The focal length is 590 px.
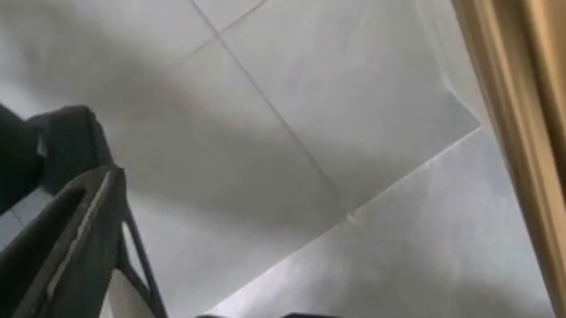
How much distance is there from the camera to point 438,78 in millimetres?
821

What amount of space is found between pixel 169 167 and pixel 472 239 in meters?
0.445

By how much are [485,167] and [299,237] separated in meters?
0.315

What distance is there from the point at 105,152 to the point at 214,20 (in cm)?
20.9

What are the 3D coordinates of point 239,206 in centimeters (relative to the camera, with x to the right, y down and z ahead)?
(-6.3, 7.2, 86.9)

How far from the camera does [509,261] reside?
799 millimetres

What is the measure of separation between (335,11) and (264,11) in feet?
0.282

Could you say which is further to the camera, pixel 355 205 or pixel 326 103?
pixel 355 205

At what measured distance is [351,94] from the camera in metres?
0.791

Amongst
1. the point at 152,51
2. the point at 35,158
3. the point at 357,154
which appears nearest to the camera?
the point at 35,158

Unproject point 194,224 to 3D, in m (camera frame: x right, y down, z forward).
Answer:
(-0.129, 0.098, 0.865)

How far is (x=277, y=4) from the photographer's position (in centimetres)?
66.9

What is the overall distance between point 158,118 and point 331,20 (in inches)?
9.35

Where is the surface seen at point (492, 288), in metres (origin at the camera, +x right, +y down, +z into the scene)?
(0.292, 0.180, 0.798)

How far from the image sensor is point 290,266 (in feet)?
3.261

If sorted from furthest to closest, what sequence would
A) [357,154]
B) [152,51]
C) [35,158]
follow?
1. [357,154]
2. [152,51]
3. [35,158]

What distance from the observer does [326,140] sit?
2.738 feet

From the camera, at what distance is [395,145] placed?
2.903 ft

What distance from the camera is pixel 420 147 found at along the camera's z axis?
90.6 centimetres

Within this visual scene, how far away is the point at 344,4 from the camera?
0.694 metres

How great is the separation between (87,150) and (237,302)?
562mm

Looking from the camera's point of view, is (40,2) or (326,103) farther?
(326,103)

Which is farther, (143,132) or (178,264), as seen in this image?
(178,264)
